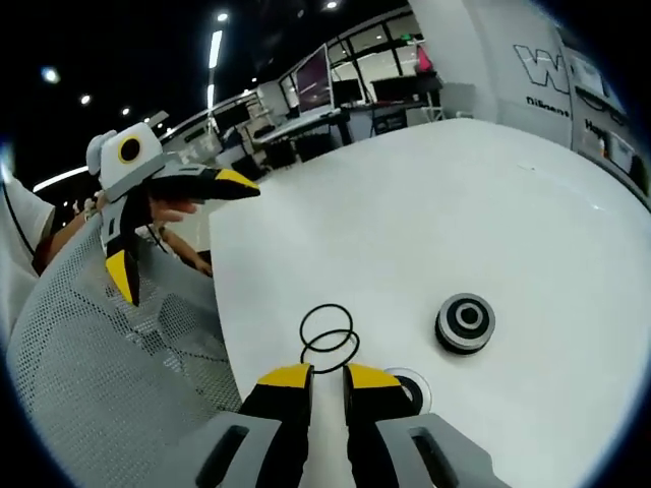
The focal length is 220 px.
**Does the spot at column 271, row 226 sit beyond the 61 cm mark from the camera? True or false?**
False.

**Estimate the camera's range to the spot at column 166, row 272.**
20.8 cm.

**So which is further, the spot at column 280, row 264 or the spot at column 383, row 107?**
The spot at column 383, row 107.

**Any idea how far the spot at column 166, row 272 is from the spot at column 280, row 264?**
14.7 cm.

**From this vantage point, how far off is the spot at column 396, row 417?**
6.0 cm.

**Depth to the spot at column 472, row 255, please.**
17.1 cm.

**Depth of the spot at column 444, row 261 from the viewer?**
17.7 cm.

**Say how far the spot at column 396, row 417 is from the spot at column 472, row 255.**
16.9 cm.

